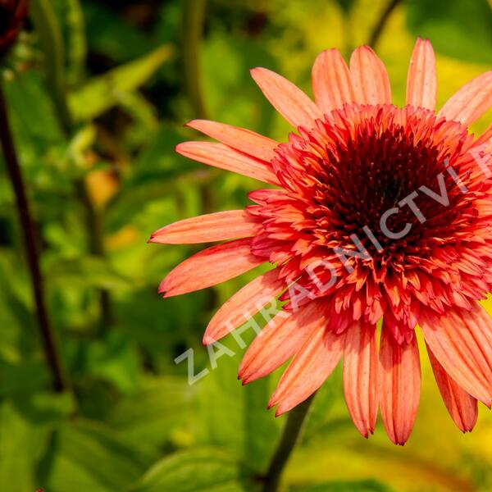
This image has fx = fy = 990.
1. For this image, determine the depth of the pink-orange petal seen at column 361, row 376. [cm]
about 19.3 cm
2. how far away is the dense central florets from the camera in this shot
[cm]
about 21.3 cm
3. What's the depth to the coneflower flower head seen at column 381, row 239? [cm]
about 21.1 cm
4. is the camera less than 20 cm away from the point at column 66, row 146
no
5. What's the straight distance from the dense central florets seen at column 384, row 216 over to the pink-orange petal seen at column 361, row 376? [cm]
about 3.8 cm
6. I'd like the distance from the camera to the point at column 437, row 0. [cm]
about 29.0 cm
